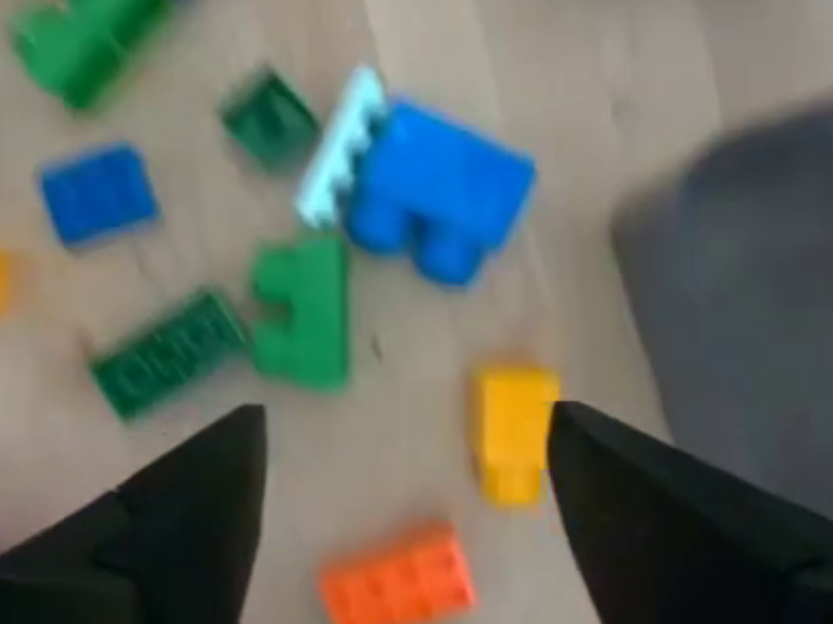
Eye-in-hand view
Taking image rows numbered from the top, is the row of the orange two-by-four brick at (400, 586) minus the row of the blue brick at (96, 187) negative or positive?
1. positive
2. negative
1
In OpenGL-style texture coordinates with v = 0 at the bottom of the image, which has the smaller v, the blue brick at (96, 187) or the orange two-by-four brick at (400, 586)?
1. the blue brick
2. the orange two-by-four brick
2
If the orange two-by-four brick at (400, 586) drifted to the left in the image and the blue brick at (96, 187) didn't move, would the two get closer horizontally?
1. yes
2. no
1
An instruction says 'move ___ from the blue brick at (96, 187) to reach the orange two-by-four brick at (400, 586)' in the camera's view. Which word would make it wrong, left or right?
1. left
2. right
1
